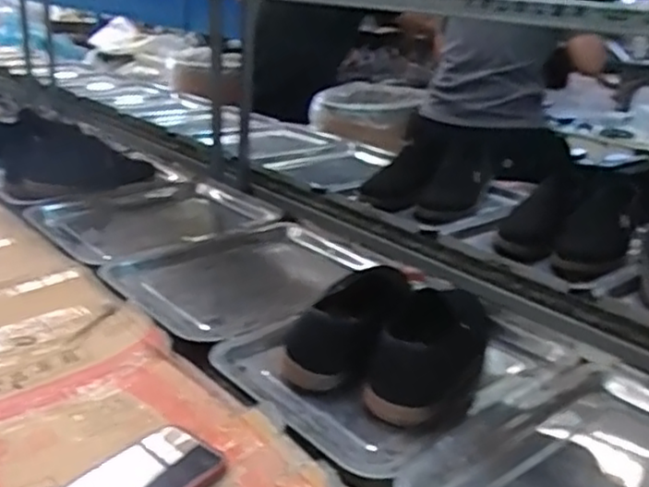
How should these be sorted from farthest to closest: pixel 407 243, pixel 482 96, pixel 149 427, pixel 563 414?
pixel 482 96
pixel 407 243
pixel 563 414
pixel 149 427

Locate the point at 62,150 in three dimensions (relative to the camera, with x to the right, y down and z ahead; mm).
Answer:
(-609, -215, 1568)

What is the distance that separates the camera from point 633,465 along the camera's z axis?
69.8 cm

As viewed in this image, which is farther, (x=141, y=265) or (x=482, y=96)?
(x=482, y=96)

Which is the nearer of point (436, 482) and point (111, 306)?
point (436, 482)

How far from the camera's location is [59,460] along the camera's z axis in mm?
588

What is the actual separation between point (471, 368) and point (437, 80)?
1.701 meters

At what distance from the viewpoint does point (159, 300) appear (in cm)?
89.5

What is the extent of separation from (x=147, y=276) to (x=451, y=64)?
1590mm

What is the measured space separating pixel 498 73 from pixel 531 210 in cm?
100.0

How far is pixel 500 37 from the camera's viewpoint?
2.119m

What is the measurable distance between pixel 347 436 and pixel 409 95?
7.279 feet

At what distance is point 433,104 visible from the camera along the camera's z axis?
7.853 ft

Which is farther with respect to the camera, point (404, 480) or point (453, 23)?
point (453, 23)

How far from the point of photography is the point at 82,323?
81.6cm

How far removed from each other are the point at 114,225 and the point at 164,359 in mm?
585

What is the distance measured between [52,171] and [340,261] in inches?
32.85

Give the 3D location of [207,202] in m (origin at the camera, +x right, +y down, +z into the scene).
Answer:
(-0.235, -0.080, 1.357)

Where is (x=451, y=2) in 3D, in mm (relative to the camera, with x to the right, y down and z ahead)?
(115, -220, 644)

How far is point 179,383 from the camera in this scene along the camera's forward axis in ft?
2.239

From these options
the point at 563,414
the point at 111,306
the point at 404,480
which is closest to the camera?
the point at 404,480

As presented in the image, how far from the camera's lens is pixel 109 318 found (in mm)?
822

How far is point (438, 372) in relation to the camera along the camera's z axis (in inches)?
26.88
